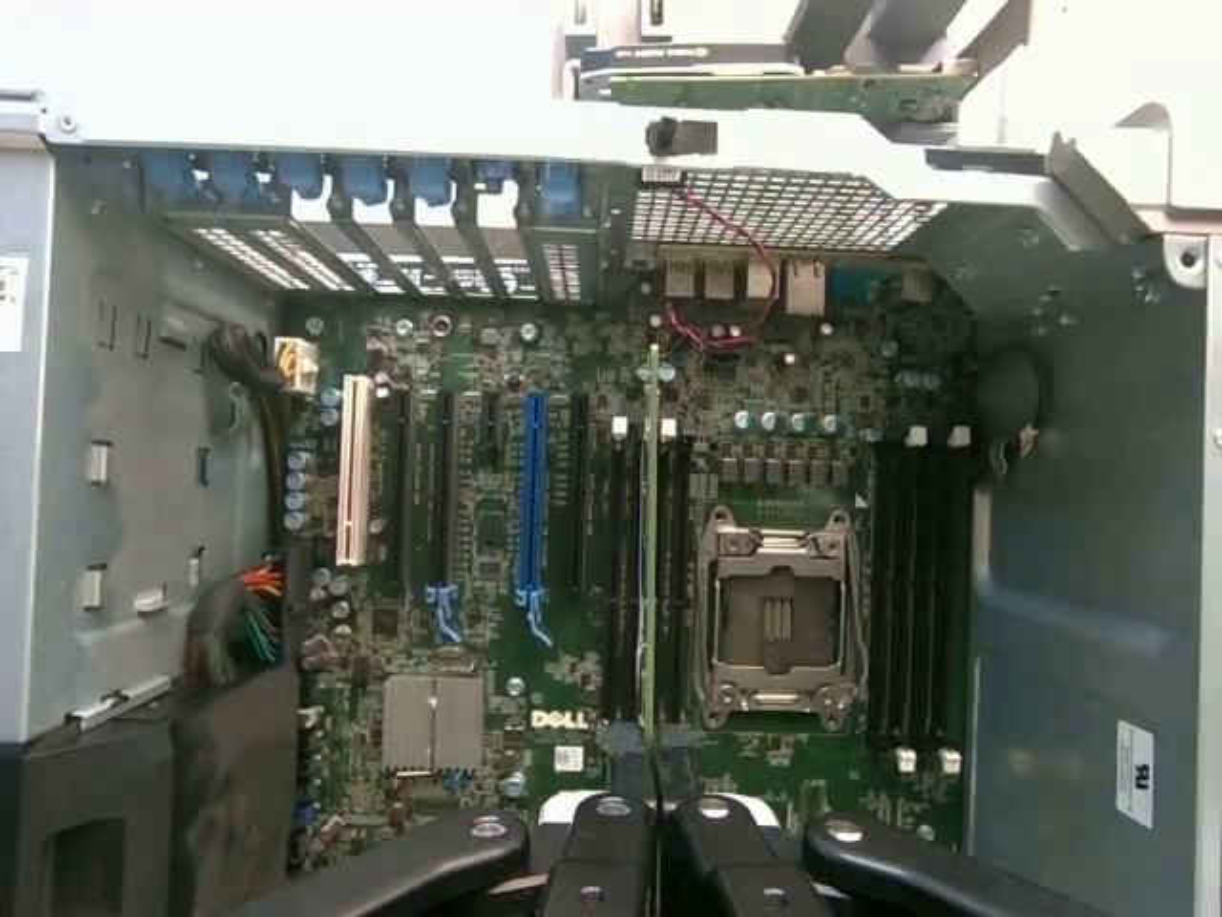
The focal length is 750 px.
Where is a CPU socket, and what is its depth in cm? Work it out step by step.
Location: (778, 639)
Edge pixels: (778, 710), (781, 529)
Span in the image = √((781 − 778)² + (710 − 529)²) = 181 px
Physical span ≈ 8.4 cm
Depth = focal length × physical span ÷ span in the image = 750 × 8.4 ÷ 181 = 34.8 cm
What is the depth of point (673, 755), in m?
0.124
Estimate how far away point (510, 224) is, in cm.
25.1
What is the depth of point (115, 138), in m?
0.202
